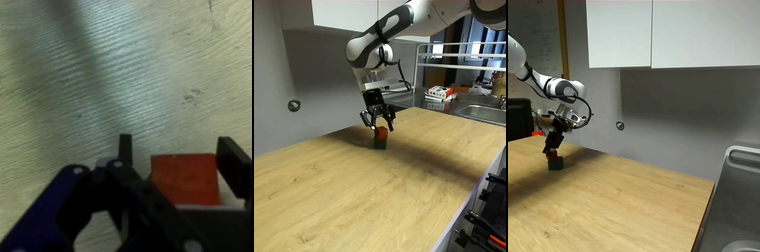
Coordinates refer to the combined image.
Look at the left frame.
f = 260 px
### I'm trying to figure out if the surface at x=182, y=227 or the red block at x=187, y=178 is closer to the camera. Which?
the surface at x=182, y=227

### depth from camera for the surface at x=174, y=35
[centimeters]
27.0 centimeters

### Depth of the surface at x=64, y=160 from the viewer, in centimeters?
25.5 centimeters

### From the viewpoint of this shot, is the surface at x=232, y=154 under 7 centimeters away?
no

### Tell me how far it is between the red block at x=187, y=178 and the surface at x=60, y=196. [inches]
3.7 inches

